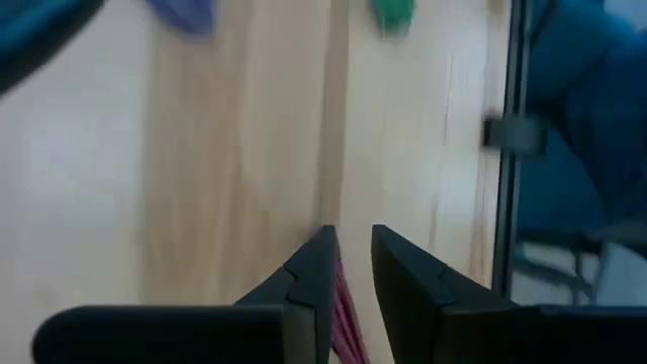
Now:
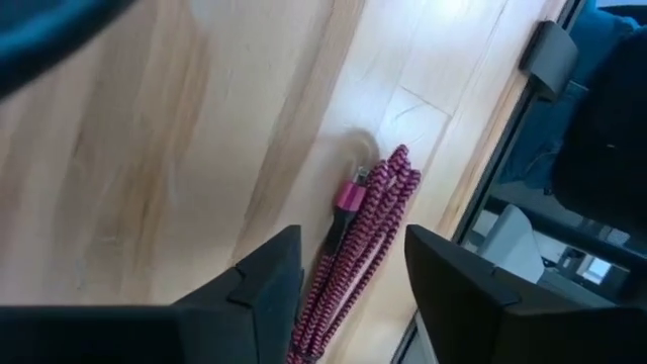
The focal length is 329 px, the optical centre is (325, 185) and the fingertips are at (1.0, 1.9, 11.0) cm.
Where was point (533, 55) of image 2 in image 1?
[492, 135]
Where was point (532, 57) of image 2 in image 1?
[492, 136]
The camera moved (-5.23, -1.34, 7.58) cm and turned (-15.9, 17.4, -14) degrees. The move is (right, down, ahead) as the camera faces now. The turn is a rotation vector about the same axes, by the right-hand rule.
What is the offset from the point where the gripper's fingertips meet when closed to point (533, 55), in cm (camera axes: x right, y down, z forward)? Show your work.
In image 1: (492, 135)
Lens distortion: small
Without the rotation = (492, 135) rotated by (15.9, -17.4, 14) degrees = (404, 76)
Parallax in x = 404 - 533 = -129 px
Pixels from centre = 404 - 325 = 79 px
Depth = (focal length · move right - pixels from centre · move ahead) / parallax = (329 · (-5.23) - 79 · 7.58) / (-129) = (-1720.67 - 598.82) / (-129) = -2319.49 / (-129) = 18.0 cm
Right of the camera = (x - centre x) · depth / focal length = (533 - 325) · 18.0 / 329 = 11.4 cm
Down from the camera = (y - centre y) · depth / focal length = (55 - 185) · 18.0 / 329 = -7.1 cm
Offset = (right, down, depth) - fingertips = (11.4, -7.1, 18.0) - (1.0, 1.9, 11.0) = (10.4, -9.0, 7.0) cm
Would closing now pinch that exact spot? no
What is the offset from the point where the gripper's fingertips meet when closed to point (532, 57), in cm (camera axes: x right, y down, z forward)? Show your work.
In image 1: (492, 136)
Lens distortion: small
Without the rotation = (492, 136) rotated by (15.9, -17.4, 14) degrees = (404, 77)
Parallax in x = 404 - 532 = -128 px
Pixels from centre = 404 - 325 = 79 px
Depth = (focal length · move right - pixels from centre · move ahead) / parallax = (329 · (-5.23) - 79 · 7.58) / (-128) = (-1720.67 - 598.82) / (-128) = -2319.49 / (-128) = 18.1 cm
Right of the camera ≈ 11.5 cm
Down from the camera ≈ -7.2 cm
Offset = (right, down, depth) - fingertips = (11.5, -7.2, 18.1) - (1.0, 1.9, 11.0) = (10.5, -9.1, 7.1) cm
Would closing now pinch that exact spot? no
